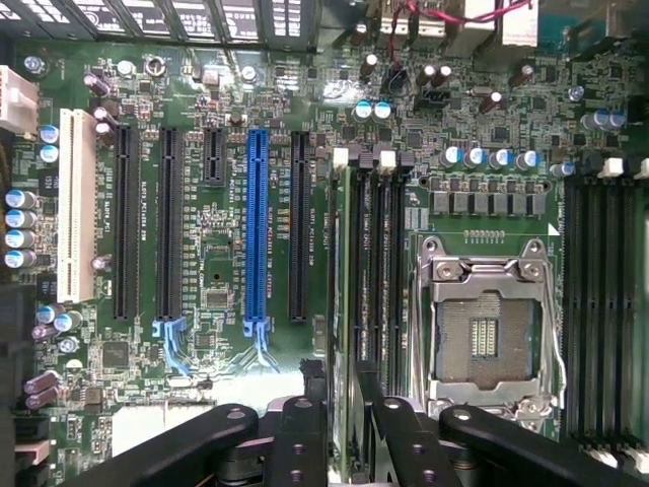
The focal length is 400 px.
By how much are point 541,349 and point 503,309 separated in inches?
1.14

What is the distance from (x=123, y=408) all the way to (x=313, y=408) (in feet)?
0.423

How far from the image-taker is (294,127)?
0.650 ft

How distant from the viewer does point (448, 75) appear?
19.5 cm

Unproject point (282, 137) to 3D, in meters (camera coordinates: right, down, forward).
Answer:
(-0.020, -0.055, 0.197)

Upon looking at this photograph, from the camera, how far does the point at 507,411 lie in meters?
0.203

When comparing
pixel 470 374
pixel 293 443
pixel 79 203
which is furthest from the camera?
pixel 470 374

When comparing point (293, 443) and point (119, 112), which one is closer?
point (293, 443)

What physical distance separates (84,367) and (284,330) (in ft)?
0.318

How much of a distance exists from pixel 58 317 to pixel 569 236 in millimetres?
254

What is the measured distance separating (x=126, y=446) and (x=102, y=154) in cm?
13.8

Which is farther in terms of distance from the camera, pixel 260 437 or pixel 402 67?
pixel 402 67

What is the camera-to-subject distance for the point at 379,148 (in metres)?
0.196

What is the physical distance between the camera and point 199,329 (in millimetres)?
194

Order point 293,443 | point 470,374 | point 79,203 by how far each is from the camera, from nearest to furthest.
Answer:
1. point 293,443
2. point 79,203
3. point 470,374

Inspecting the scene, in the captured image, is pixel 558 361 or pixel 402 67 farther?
pixel 558 361

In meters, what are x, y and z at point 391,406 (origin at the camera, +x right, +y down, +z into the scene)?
(0.018, 0.042, 0.106)

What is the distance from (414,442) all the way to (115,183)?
17.0cm

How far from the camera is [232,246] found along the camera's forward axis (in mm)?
195

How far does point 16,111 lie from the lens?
0.171 meters

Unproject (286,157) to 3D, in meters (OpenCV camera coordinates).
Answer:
(-0.018, -0.045, 0.197)

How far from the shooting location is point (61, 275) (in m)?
0.174

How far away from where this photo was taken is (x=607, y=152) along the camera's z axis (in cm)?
20.9
